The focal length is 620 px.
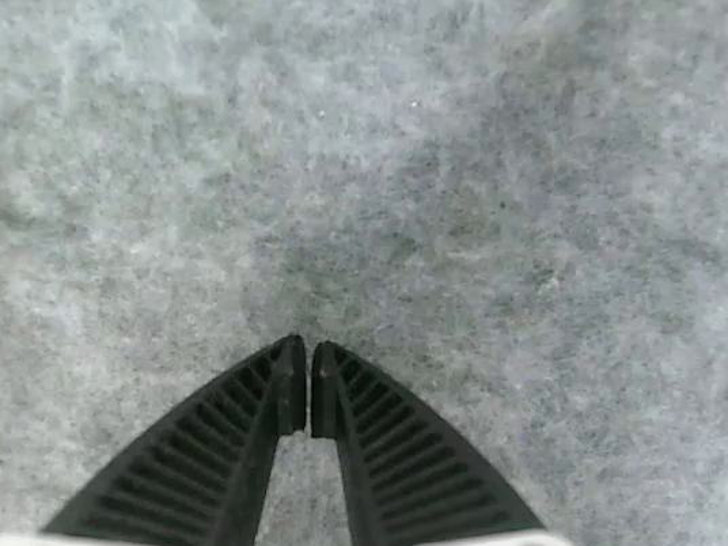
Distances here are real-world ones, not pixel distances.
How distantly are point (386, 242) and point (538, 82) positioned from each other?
0.044 meters

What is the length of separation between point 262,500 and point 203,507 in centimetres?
2.0

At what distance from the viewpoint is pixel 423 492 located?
0.088 meters

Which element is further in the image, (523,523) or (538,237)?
(538,237)

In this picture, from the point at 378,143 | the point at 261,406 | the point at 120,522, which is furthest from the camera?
the point at 378,143

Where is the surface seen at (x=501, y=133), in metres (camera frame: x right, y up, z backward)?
(0.028, 0.028, -0.126)

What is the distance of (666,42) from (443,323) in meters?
0.072

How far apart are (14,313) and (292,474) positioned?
65 millimetres

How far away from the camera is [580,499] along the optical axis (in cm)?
13.9

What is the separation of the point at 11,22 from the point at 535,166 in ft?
0.347

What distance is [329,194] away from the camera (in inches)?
4.85

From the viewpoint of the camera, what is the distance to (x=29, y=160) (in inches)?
4.57

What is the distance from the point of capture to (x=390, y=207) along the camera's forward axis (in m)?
0.125

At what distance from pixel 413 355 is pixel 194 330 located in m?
0.045

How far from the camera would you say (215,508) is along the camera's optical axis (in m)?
0.085

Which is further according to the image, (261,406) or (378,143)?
(378,143)

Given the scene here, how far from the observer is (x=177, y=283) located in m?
0.122

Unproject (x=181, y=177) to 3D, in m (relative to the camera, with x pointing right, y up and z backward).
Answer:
(-0.036, 0.019, -0.120)

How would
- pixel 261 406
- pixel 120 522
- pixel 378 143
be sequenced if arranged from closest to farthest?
pixel 120 522 < pixel 261 406 < pixel 378 143

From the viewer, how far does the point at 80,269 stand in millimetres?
120

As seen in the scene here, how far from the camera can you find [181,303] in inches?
4.85

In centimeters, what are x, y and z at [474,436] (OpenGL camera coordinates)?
(2.3, -3.5, -13.4)

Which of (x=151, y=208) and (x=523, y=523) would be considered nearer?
(x=523, y=523)
